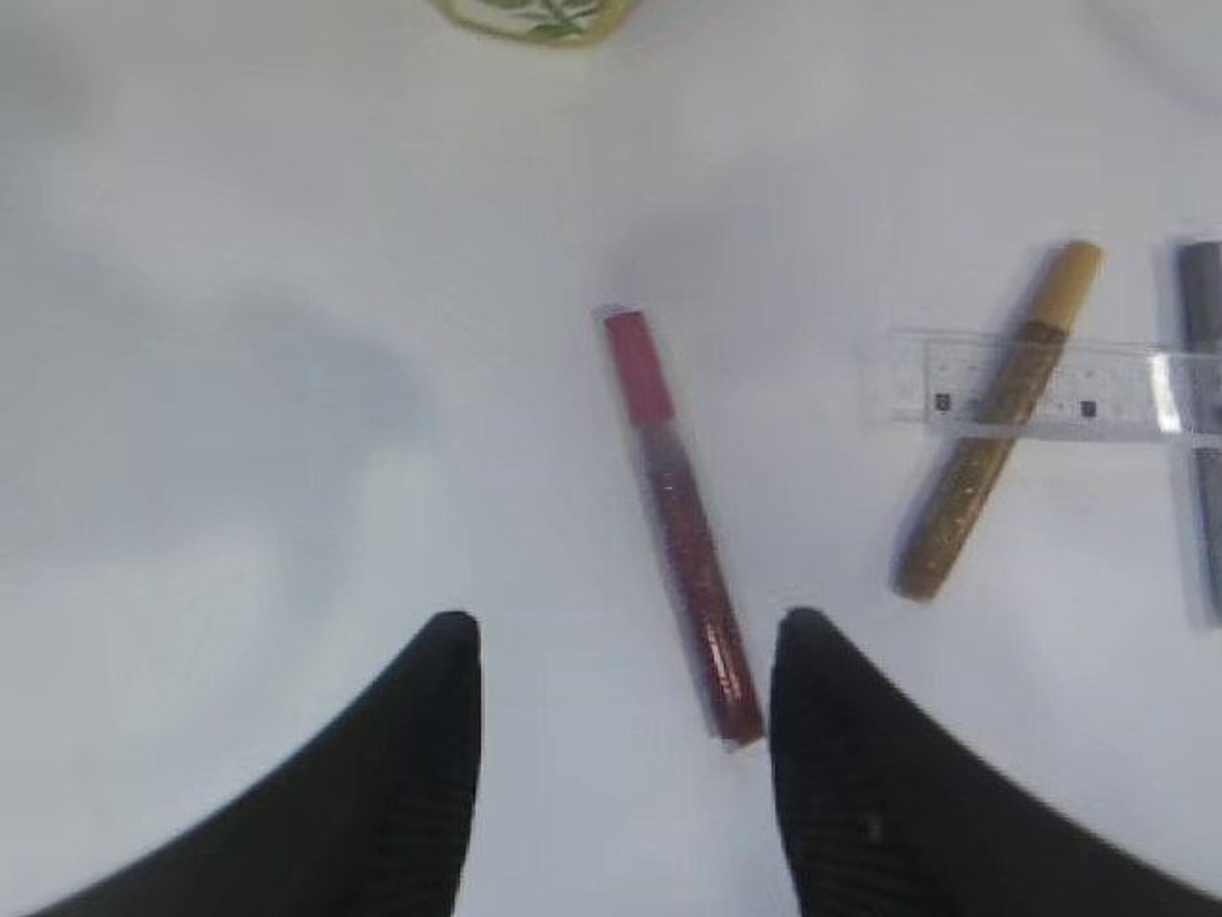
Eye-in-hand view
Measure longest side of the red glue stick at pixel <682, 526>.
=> That's around 5.1 in.
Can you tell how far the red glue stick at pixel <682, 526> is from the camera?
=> About 10.5 in from the camera.
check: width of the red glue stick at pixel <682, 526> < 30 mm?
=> Yes
